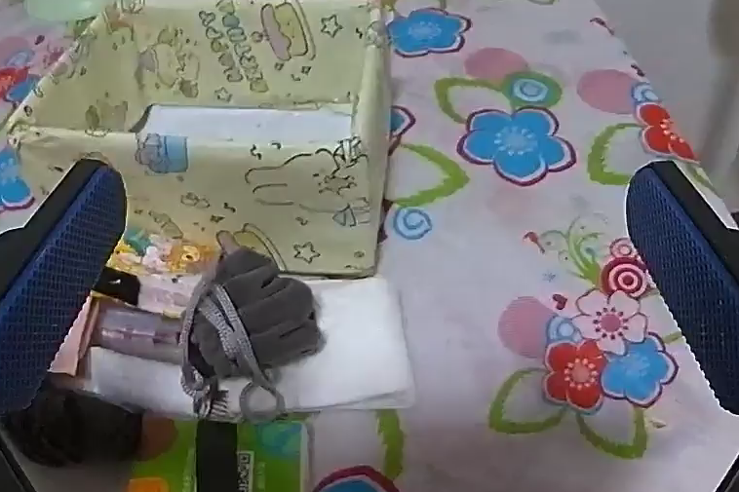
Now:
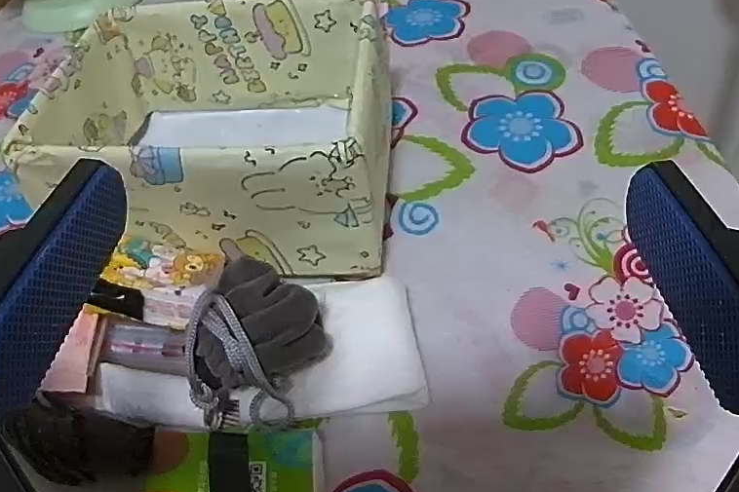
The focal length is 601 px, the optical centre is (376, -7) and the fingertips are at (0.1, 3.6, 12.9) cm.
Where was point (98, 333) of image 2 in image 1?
[90, 317]
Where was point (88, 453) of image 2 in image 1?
[77, 435]
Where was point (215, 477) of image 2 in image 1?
[203, 465]
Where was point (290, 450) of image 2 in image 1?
[278, 441]
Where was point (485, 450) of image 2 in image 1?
[470, 451]
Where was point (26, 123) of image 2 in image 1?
[32, 105]
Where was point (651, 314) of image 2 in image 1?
[636, 327]
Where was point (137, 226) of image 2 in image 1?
[136, 215]
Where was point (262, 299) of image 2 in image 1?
[260, 290]
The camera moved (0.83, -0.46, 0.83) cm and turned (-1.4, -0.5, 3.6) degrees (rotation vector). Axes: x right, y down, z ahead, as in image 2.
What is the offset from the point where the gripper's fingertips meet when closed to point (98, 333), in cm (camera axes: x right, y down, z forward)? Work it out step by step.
In image 1: (90, 317)
Lens distortion: too large to triangulate
Depth ≈ 24.0 cm
Right of the camera ≈ -13.8 cm
Down from the camera ≈ 16.9 cm
From the fingertips = (right, down, depth) - fingertips = (-13.8, 16.9, 24.0) - (0.1, 3.6, 12.9) = (-13.9, 13.3, 11.1) cm
Between the fingers? no
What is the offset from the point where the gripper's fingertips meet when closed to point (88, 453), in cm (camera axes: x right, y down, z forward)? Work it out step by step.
In image 1: (77, 435)
Lens distortion: too large to triangulate
Depth ≈ 16.8 cm
Right of the camera ≈ -11.7 cm
Down from the camera ≈ 18.6 cm
From the fingertips = (right, down, depth) - fingertips = (-11.7, 18.6, 16.8) - (0.1, 3.6, 12.9) = (-11.8, 15.0, 3.9) cm
Between the fingers? no
